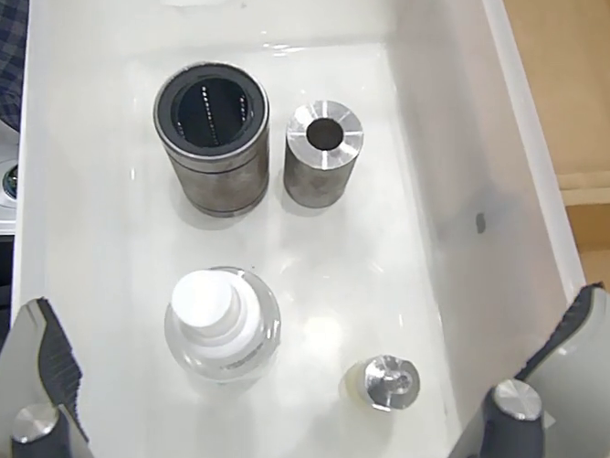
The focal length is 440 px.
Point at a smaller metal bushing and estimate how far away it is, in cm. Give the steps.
Location: (324, 133)
Endpoints: (321, 207), (326, 100)
Apparent size = sqrt((326 - 321)^2 + (207 - 100)^2) = 107 px
True size: about 5.7 cm
Depth = focal length * true size / apparent size = 440 * 5.7 / 107 = 23.4 cm
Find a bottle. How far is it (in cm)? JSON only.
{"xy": [223, 320], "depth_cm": 10.8}
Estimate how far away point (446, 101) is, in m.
0.228
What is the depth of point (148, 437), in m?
0.227
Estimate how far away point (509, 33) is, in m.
0.178
